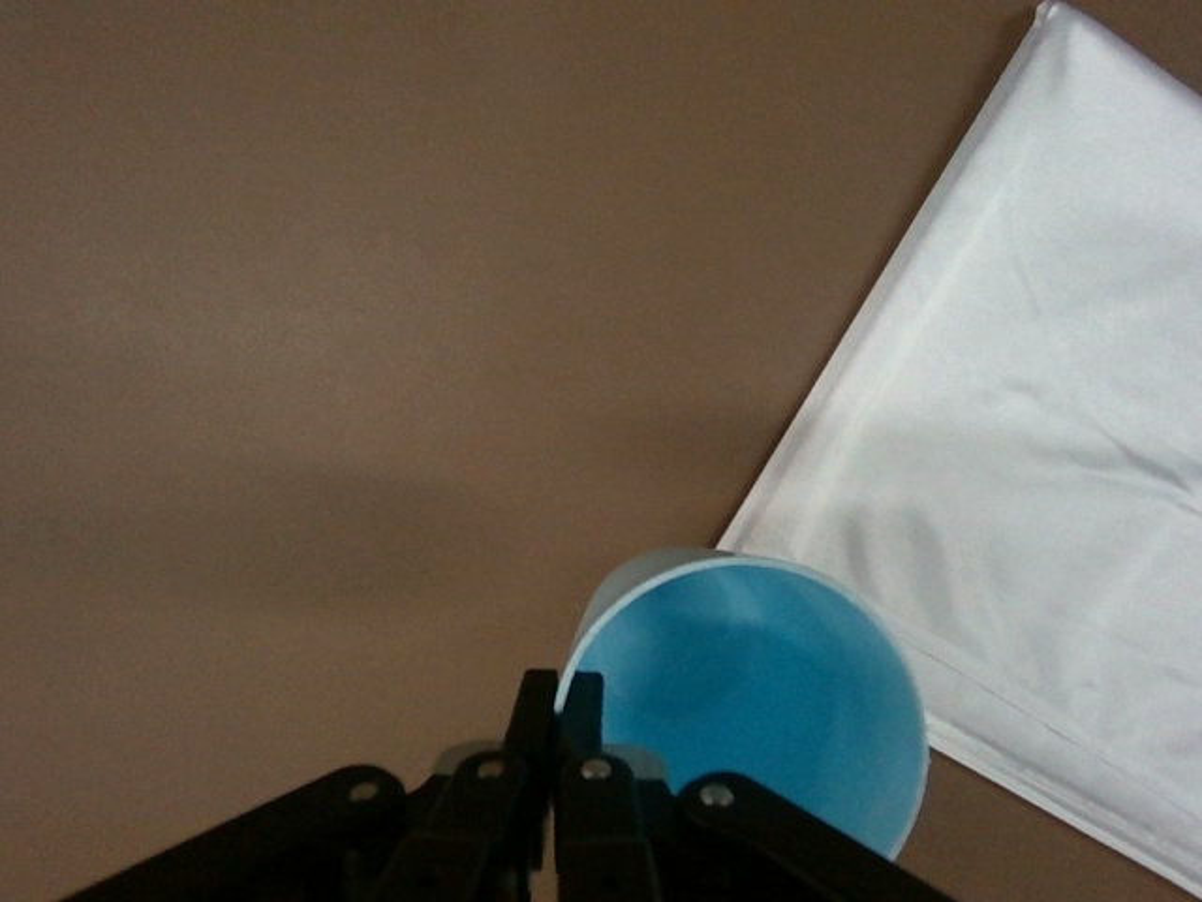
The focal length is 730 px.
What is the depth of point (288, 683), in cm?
37.2
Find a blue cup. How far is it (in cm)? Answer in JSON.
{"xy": [740, 662], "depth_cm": 22.0}
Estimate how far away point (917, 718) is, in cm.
15.6
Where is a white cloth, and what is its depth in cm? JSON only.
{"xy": [986, 465], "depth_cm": 38.1}
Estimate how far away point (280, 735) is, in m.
0.375
